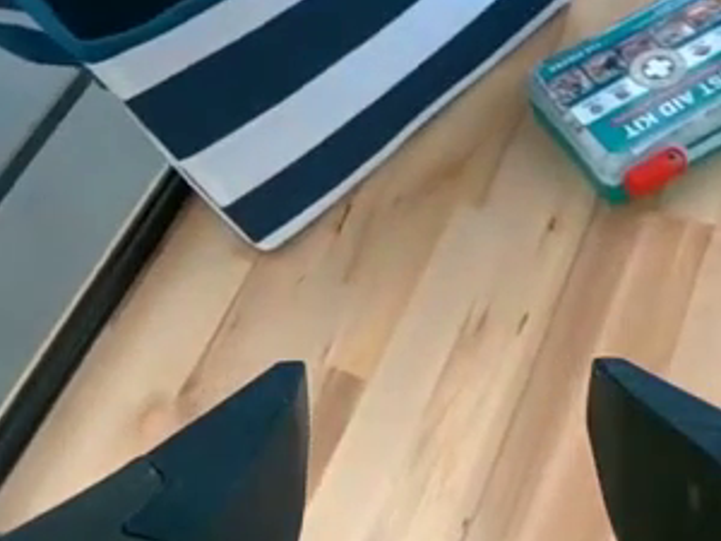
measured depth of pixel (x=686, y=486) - 3 in
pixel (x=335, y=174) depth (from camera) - 23 in
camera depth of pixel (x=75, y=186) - 81 in
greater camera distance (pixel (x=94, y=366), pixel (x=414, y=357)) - pixel (x=94, y=366)
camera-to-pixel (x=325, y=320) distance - 22 in
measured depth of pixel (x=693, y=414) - 3 in
